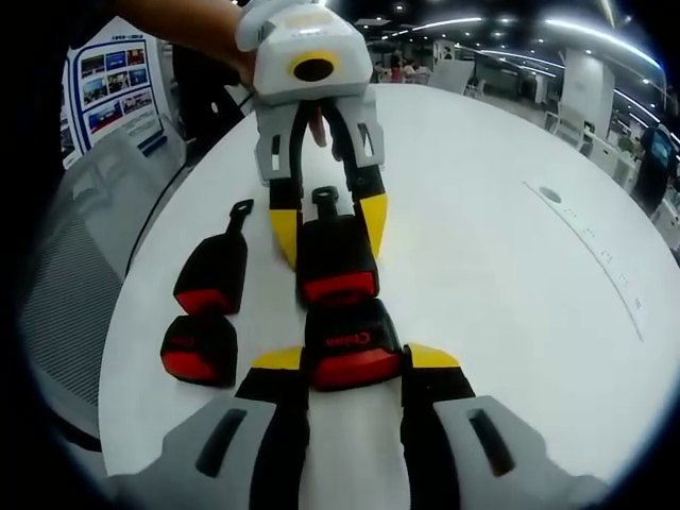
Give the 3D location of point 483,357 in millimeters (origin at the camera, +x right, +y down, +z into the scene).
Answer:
(86, 65, 110)

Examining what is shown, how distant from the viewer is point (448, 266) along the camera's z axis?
0.164 metres

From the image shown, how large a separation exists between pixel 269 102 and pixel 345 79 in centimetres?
5.3

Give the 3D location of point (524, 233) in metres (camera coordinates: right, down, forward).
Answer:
(0.186, -0.020, 0.181)

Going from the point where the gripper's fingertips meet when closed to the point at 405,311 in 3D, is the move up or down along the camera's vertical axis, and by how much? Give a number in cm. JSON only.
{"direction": "up", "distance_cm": 2.3}

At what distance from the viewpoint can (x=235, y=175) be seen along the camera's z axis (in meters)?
0.327

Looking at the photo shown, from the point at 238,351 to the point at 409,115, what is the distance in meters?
0.614

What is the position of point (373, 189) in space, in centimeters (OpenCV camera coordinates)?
(1.9, -4.5, 15.7)

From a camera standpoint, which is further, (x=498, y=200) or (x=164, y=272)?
(x=498, y=200)

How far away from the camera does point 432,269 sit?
0.163 m

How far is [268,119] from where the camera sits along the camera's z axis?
0.131 m

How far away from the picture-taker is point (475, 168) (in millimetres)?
281

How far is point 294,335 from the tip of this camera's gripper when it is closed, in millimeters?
40

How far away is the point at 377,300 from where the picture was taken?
0.129m

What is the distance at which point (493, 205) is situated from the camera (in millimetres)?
216

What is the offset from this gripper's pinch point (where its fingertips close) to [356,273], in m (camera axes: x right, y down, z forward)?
(0.002, -0.050, 0.004)

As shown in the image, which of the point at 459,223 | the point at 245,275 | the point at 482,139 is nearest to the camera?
the point at 245,275

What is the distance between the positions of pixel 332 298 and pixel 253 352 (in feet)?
0.212

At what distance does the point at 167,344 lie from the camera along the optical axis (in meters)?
0.099

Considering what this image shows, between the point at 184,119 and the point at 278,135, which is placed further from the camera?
the point at 184,119

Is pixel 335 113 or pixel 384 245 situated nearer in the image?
pixel 335 113

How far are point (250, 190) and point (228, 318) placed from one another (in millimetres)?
193

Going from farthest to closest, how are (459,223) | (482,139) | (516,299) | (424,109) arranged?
1. (424,109)
2. (482,139)
3. (459,223)
4. (516,299)

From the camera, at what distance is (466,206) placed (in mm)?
216

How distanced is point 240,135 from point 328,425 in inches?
27.94

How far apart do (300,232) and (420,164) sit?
219 mm

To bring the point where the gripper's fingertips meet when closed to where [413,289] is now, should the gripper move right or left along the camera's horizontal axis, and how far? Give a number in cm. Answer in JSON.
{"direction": "right", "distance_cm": 4.4}
